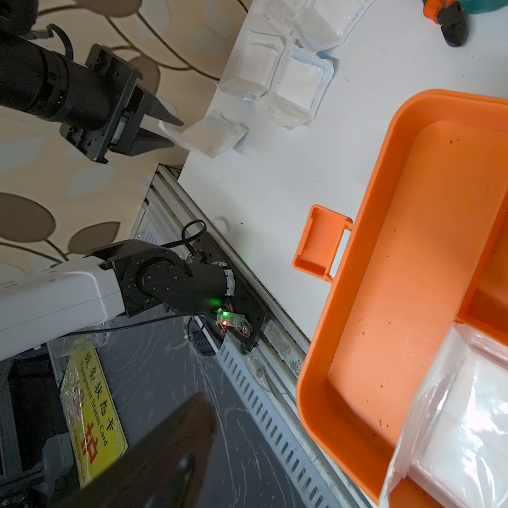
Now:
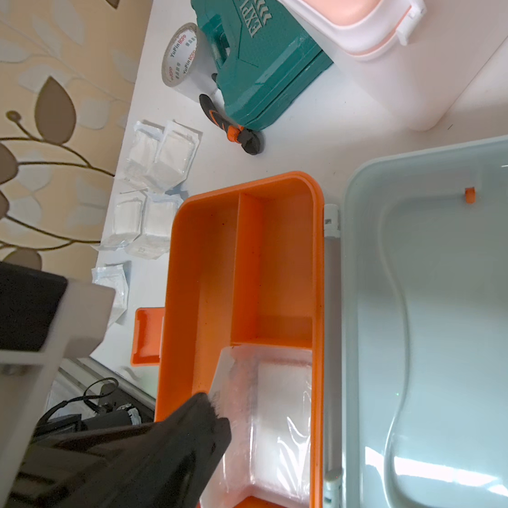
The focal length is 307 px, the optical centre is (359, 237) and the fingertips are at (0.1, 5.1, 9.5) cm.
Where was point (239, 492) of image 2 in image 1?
[405, 470]
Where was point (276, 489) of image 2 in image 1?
[451, 494]
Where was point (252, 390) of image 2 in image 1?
[451, 372]
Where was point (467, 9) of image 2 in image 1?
out of view
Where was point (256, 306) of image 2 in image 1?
[482, 276]
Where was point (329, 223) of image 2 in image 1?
out of view
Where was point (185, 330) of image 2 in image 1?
[362, 255]
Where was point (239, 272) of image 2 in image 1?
[489, 227]
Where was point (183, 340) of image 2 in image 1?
[358, 265]
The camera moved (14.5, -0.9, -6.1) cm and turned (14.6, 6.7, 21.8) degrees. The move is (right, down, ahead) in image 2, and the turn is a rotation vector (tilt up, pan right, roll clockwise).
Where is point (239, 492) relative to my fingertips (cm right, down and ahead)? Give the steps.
In image 1: (405, 470)
Lens distortion: small
Without the rotation = (405, 470) rotated by (-14.6, -6.7, -21.8) degrees = (495, 574)
Disparity in x = 495 − 239 = 256 px
Pixels from centre = 495 − 359 = 136 px
Depth = (focal length × move right − pixels from centre × move ahead) / disparity = (307 × 14.5 − 136 × (-6.1)) / 256 = (4451.5 − (-829.6)) / 256 = 5281.1 / 256 = 20.6 cm
Right of the camera ≈ -8.1 cm
Down from the camera ≈ 16.0 cm
Offset = (right, down, depth) − fingertips = (-8.1, 16.0, 20.6) − (0.1, 5.1, 9.5) = (-8.2, 10.9, 11.1) cm
Between the fingers? no
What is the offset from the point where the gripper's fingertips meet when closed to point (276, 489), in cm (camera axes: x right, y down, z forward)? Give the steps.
In image 1: (451, 494)
Lens distortion: small
Without the rotation = (451, 494) rotated by (-14.6, -6.7, -21.8) degrees = (557, 578)
Disparity in x = 557 − 276 = 281 px
Pixels from centre = 557 − 359 = 198 px
Depth = (focal length × move right − pixels from centre × move ahead) / disparity = (307 × 14.5 − 198 × (-6.1)) / 281 = (4451.5 − (-1207.8)) / 281 = 5659.3 / 281 = 20.1 cm
Right of the camera ≈ -5.5 cm
Down from the camera ≈ 15.4 cm
Offset = (right, down, depth) − fingertips = (-5.5, 15.4, 20.1) − (0.1, 5.1, 9.5) = (-5.6, 10.3, 10.6) cm
Between the fingers? no
